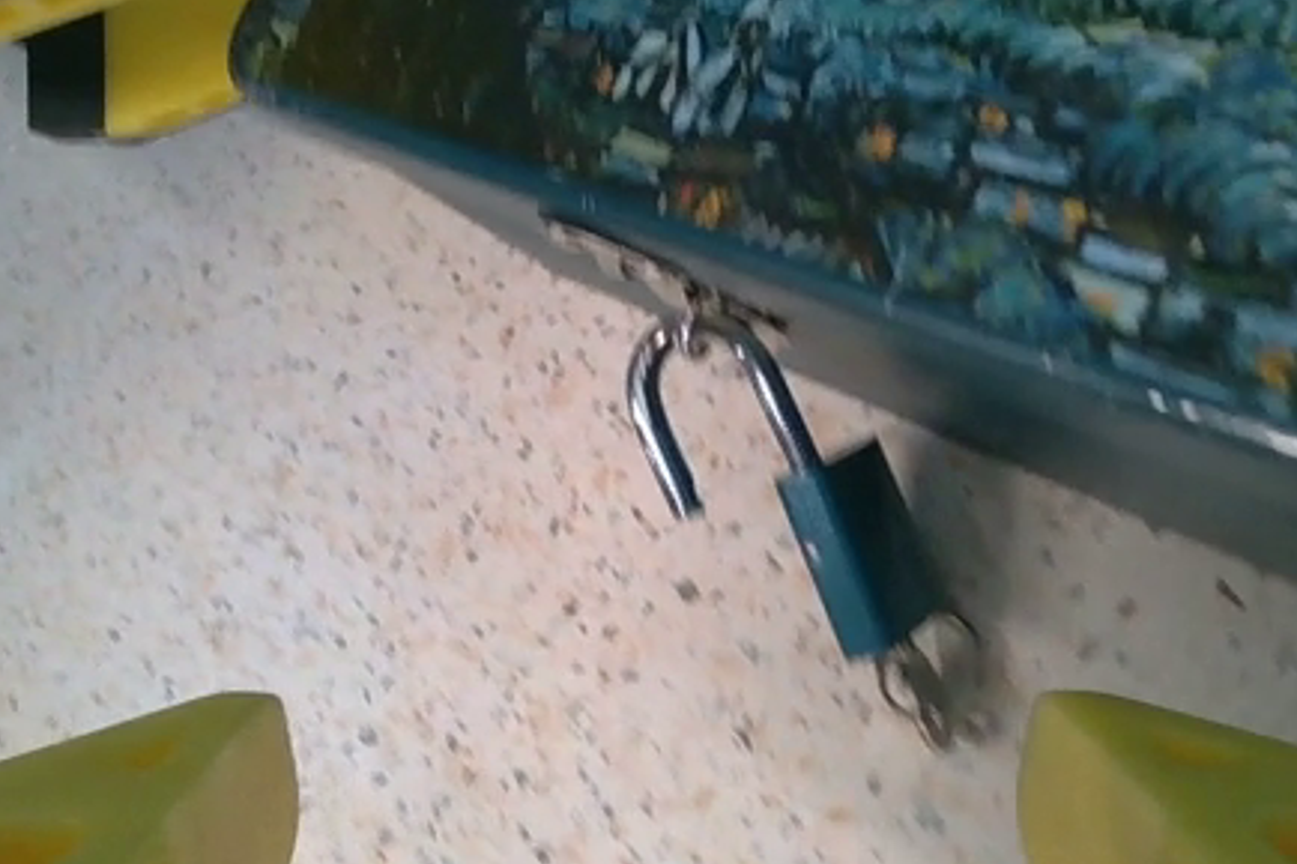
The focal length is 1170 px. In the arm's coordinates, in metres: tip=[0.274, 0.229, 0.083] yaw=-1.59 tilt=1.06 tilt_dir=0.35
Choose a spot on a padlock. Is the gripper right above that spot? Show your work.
Padlock: at (883, 590)
Spot straight below the gripper: (977, 822)
Offset right in the picture ≈ 0.000 m
Offset up in the picture ≈ 0.025 m
Picture right, in the arm's axes = (cos(yaw), sin(yaw)) = (cos(-1.59), sin(-1.59)) = (-0.019, -1.000)
Picture up, in the arm's axes = (-sin(yaw), cos(yaw)) = (1.000, -0.019)
Move = offset right × picture right + offset up × picture up = 0.000 × (-0.019, -1.000) + 0.025 × (1.000, -0.019) = (0.025, 0.000) m
New position = tip + move = (0.274, 0.229) + (0.025, 0.000) = (0.299, 0.229) m
Length of the move = √(0.025² + 0.000²) = 0.025 m
Lined up (within 0.02 m)? 0.025 ≥ 0.02, so no
